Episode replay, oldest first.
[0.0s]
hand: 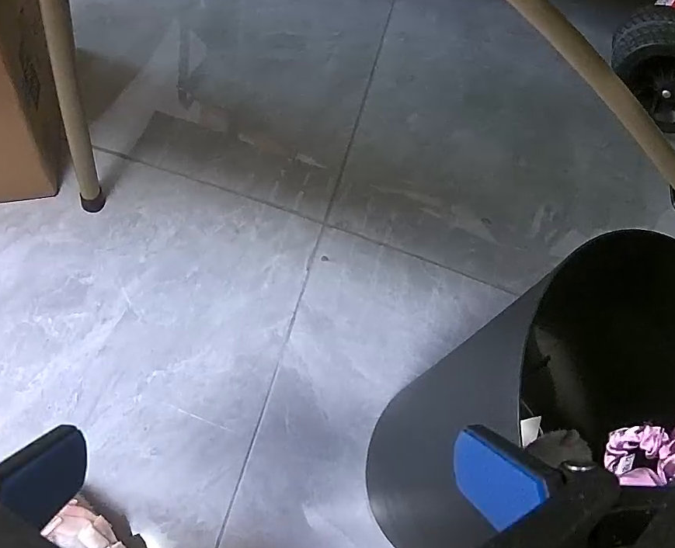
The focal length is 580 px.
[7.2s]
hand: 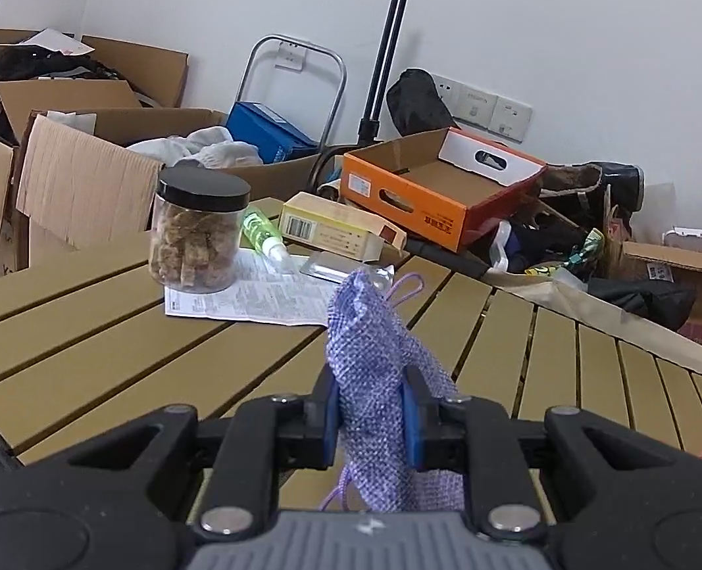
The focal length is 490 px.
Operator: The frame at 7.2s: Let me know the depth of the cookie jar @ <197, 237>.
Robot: The depth is 41.3 cm.
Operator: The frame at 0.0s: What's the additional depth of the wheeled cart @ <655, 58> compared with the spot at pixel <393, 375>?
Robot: Roughly 15.0 cm farther from the camera.
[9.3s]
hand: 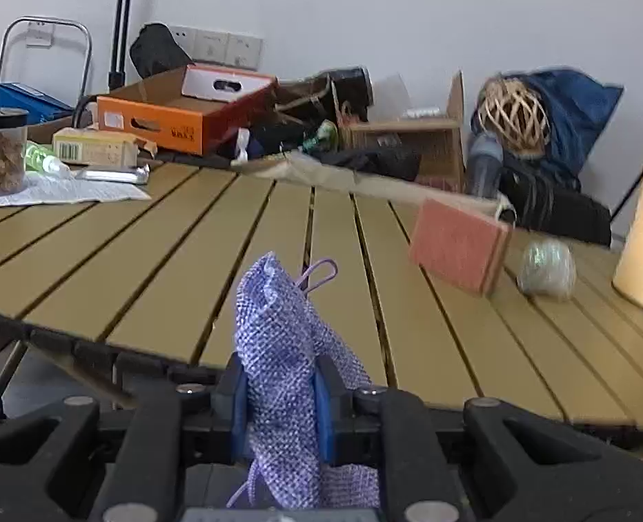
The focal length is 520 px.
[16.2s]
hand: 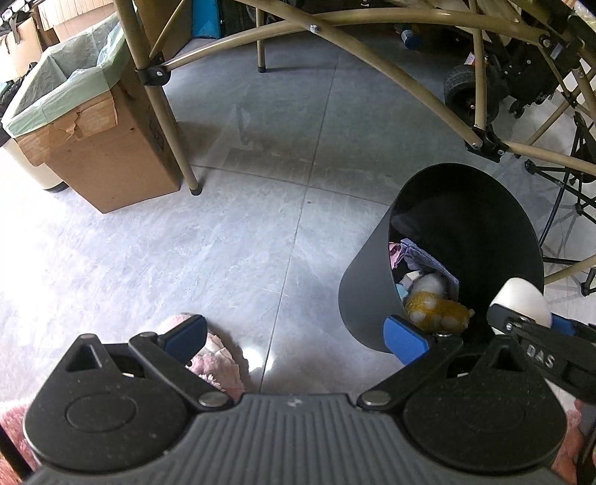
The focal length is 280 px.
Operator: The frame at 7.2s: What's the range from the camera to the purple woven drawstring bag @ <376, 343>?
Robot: About 13.2 cm.
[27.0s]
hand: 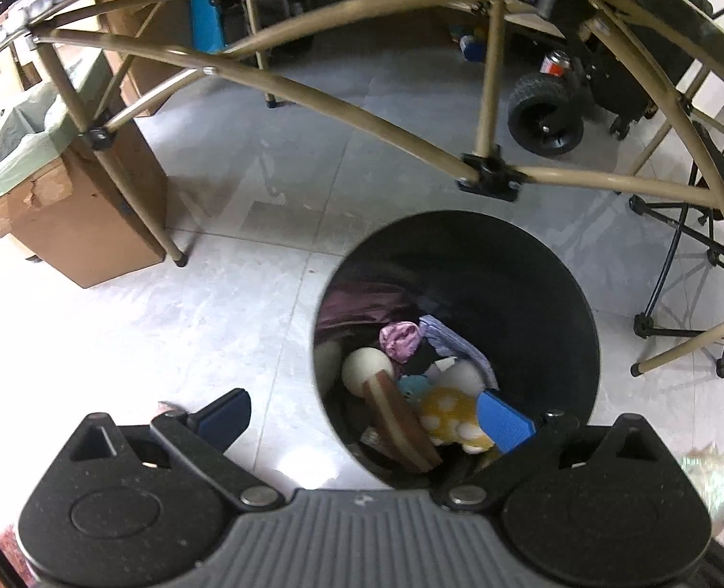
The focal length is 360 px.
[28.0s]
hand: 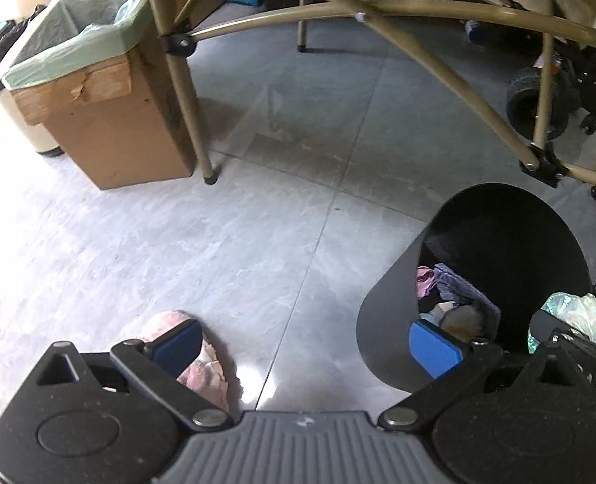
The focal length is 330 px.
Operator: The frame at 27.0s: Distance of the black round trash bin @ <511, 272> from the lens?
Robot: It's 30.6 cm away.
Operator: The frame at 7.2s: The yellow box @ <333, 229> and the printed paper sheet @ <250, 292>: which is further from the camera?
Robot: My answer is the yellow box.
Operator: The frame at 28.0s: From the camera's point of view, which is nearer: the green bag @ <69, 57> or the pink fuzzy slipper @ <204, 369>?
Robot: The green bag, by the look of it.
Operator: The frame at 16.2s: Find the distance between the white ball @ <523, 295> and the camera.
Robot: That's 16.2 cm.
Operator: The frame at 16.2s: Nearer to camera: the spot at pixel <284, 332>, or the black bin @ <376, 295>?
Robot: I'd say the black bin @ <376, 295>.
